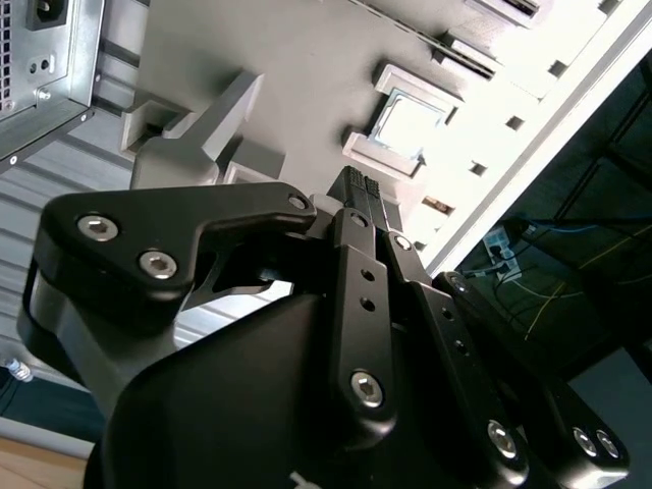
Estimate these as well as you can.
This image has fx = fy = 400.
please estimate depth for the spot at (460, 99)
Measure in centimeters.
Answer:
Approximately 25.7 cm
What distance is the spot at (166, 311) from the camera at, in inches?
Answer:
Approximately 2.8 in
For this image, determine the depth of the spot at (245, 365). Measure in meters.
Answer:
Approximately 0.068 m
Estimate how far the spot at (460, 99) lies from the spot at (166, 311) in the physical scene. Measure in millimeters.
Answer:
Approximately 242 mm
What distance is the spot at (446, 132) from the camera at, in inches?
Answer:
Approximately 10.9 in
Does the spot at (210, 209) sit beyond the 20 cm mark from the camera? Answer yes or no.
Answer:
No
